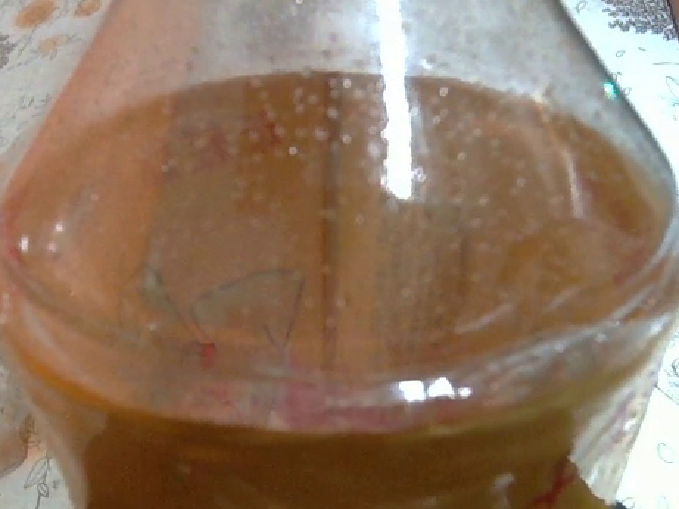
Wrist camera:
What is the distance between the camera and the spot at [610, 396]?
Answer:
approximately 7 inches
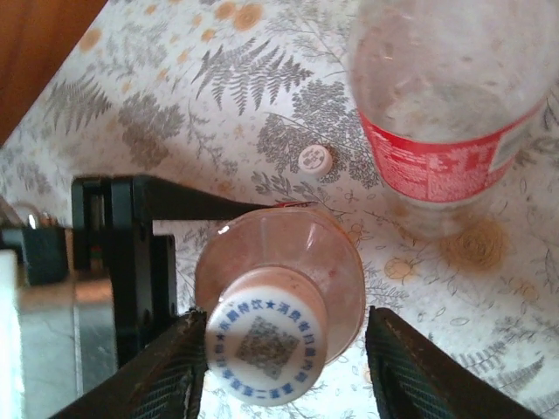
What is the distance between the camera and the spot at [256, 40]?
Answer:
approximately 16 inches
